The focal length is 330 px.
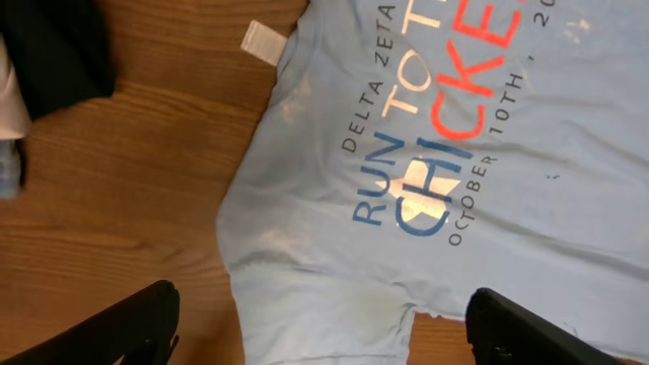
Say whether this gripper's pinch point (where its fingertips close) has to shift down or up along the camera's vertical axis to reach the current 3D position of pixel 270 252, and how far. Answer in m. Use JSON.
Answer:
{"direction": "down", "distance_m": 0.041}

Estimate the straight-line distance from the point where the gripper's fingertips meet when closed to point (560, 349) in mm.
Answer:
56

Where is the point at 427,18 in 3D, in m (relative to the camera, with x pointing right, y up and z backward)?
(0.090, 0.146, -0.291)

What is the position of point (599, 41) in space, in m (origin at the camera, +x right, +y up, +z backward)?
(0.254, 0.132, -0.303)

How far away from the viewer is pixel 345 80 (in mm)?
304

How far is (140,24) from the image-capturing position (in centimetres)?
28.3

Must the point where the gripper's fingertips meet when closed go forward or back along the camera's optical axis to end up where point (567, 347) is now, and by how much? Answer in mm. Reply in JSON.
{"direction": "back", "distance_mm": 34}

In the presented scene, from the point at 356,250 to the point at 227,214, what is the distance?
0.142 metres

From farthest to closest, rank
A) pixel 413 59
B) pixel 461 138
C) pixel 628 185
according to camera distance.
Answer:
pixel 628 185
pixel 461 138
pixel 413 59

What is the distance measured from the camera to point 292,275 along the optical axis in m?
0.366

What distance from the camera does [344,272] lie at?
367mm

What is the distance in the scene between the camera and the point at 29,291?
0.359 m

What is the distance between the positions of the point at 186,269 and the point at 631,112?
0.486 metres

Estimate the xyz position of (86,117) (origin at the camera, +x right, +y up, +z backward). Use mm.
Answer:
(-224, 62, -305)

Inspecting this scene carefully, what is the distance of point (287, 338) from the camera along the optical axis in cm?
39.3

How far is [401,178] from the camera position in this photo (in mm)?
336

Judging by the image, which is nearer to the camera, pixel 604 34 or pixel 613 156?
pixel 604 34

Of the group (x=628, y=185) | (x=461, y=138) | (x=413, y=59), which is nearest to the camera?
(x=413, y=59)

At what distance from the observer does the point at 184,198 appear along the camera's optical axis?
33.3cm

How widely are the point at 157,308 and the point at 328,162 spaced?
25.4cm

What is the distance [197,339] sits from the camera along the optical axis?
388 millimetres

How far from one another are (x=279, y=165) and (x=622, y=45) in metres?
0.342

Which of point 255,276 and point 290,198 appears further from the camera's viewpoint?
point 255,276

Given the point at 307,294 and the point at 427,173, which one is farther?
the point at 307,294

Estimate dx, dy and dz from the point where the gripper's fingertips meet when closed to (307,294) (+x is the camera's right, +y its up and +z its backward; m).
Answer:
(-0.020, -0.093, -0.279)

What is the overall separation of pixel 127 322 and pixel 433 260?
342mm

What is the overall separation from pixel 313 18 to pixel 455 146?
0.181 meters
